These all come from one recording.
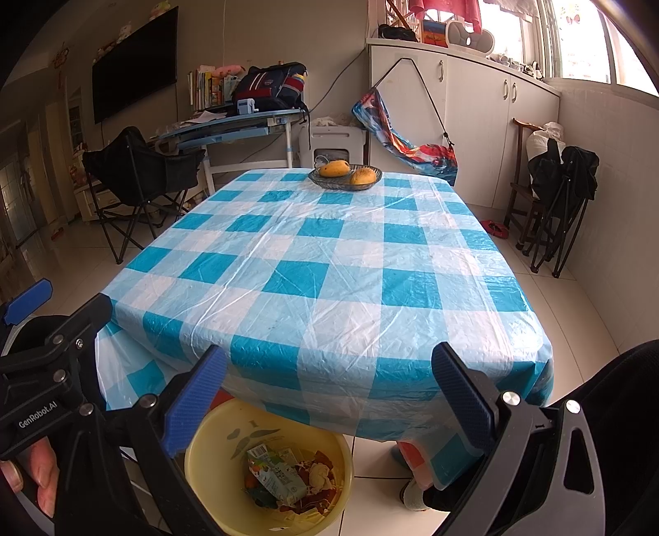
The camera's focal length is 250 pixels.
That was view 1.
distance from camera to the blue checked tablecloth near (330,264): 26.6 centimetres
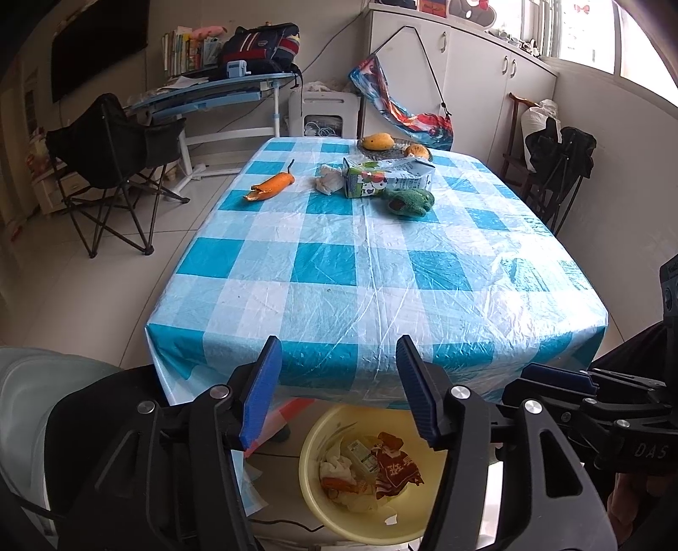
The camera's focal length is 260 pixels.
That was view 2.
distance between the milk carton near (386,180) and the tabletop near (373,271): 14.7 centimetres
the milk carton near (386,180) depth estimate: 31.4 centimetres
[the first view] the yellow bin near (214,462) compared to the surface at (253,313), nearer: The surface at (253,313)
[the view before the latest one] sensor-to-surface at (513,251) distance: 110.3 centimetres
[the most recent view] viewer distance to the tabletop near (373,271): 23.0 centimetres
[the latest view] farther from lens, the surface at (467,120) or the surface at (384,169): The surface at (467,120)
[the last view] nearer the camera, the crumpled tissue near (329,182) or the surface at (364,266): The surface at (364,266)
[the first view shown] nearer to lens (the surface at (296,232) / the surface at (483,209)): The surface at (296,232)
